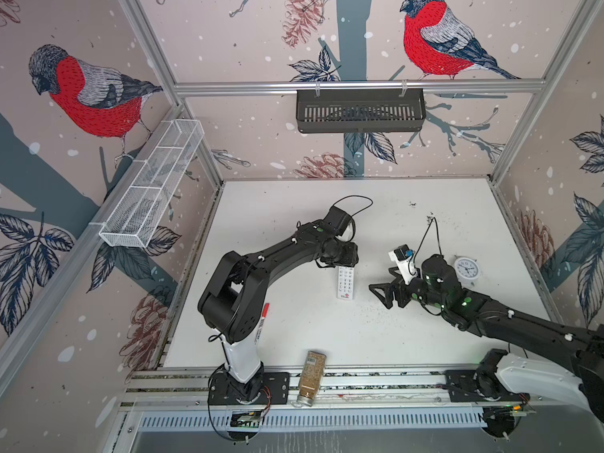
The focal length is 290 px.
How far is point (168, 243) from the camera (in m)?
0.957
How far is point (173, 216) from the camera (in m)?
0.995
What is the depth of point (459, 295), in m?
0.646
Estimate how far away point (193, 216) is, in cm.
118.8
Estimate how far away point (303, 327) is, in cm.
85.7
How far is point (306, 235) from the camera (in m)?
0.650
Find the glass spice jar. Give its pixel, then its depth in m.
(312, 374), 0.728 m
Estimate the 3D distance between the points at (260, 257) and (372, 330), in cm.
47.9
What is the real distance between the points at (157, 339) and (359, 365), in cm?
61.8
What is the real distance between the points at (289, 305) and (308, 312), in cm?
6.2
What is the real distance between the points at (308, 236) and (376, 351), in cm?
41.5
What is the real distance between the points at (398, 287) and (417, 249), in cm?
10.4
